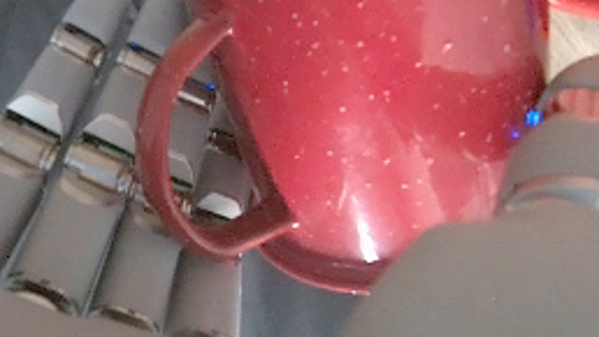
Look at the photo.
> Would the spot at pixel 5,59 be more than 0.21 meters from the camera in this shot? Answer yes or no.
Yes
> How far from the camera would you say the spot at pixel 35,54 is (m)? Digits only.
0.48
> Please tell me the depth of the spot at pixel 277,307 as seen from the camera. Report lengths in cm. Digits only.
79
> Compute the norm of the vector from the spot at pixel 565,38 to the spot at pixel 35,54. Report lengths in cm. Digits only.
46
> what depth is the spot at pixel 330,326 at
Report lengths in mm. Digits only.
878
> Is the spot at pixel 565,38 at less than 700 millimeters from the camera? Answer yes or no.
Yes
